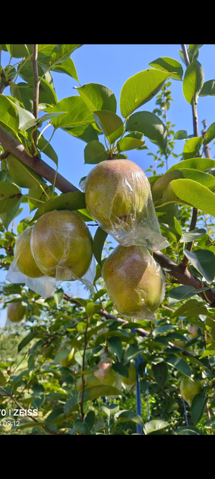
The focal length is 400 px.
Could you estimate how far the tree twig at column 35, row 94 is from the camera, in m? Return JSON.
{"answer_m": 0.514}
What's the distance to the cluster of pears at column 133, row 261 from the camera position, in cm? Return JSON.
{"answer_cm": 50.8}
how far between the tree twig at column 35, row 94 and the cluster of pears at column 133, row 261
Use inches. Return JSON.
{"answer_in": 9.8}
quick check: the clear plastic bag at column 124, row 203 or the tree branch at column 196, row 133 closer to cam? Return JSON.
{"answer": "clear plastic bag"}
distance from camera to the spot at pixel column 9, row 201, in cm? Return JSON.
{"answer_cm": 61.7}
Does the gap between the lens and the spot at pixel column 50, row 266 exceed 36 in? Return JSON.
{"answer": false}
